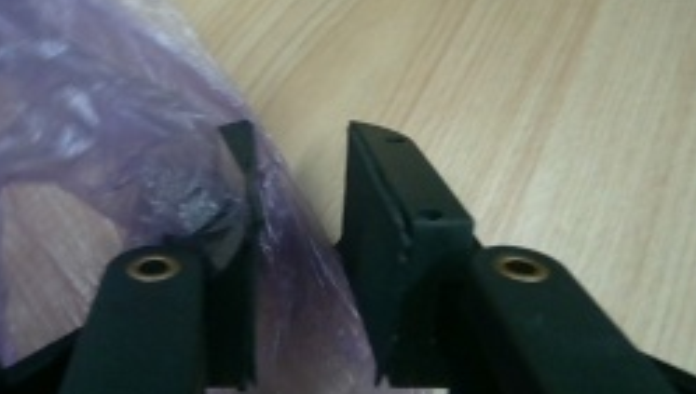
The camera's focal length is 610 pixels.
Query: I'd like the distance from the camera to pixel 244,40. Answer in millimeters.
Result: 129 millimeters
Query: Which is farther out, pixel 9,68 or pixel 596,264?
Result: pixel 596,264
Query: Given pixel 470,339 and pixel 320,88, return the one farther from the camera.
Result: pixel 320,88
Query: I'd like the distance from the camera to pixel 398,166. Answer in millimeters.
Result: 88 millimeters
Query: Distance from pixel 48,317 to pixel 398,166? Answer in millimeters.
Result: 56 millimeters
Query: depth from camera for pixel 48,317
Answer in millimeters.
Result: 85 millimeters
